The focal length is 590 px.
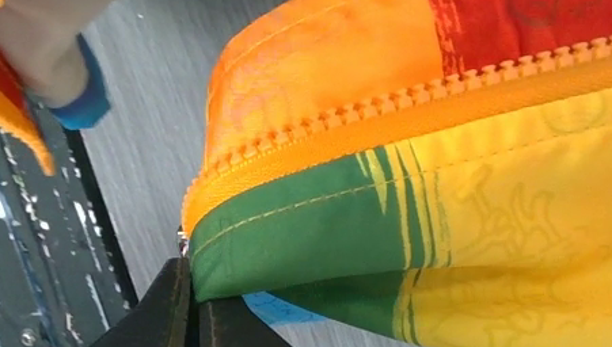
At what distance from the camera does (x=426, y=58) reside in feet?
0.396

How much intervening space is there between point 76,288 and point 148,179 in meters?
0.084

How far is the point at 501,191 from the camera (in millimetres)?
118

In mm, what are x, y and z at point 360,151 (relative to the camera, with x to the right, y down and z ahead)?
(10, -4, 115)

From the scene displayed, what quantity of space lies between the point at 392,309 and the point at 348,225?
23 millimetres

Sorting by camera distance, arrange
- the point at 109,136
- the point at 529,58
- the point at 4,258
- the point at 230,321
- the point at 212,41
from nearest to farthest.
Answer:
the point at 230,321 → the point at 529,58 → the point at 212,41 → the point at 109,136 → the point at 4,258

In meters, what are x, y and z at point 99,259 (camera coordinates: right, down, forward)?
(-0.114, 0.047, 0.310)

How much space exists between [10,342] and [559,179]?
330 mm

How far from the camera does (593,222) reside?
0.121 meters

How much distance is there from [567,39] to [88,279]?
0.272 m

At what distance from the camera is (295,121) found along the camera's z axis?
120mm

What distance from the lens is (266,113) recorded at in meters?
0.122

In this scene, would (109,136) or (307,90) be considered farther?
(109,136)

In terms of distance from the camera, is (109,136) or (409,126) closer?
(409,126)

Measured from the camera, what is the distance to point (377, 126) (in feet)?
0.385

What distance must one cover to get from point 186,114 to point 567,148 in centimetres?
19.6

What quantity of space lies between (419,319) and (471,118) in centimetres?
4.2

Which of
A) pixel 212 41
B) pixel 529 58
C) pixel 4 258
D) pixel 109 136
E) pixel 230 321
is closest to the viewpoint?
pixel 230 321

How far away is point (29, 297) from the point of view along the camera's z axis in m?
0.325

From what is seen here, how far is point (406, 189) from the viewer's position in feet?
0.375

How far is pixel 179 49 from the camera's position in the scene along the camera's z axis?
10.93 inches

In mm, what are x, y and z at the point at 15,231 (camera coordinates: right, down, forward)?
(-171, 34, 323)

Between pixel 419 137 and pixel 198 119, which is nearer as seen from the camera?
pixel 419 137
